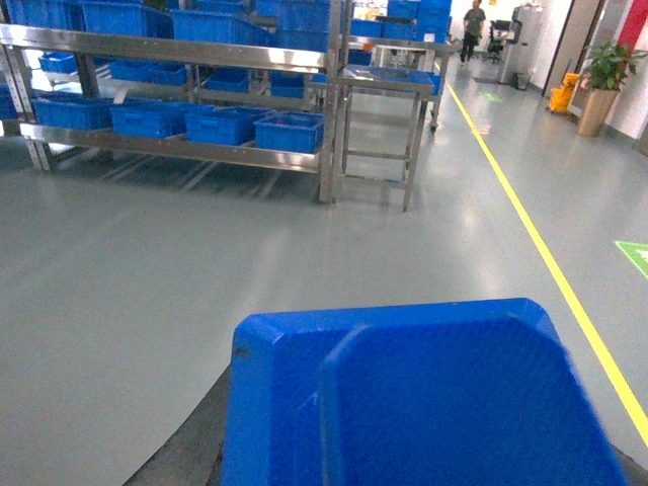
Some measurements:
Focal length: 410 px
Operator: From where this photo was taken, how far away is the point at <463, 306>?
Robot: Roughly 6.4 cm.
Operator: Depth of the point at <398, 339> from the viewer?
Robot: Roughly 5.8 cm.
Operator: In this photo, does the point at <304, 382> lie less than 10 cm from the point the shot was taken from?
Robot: Yes.
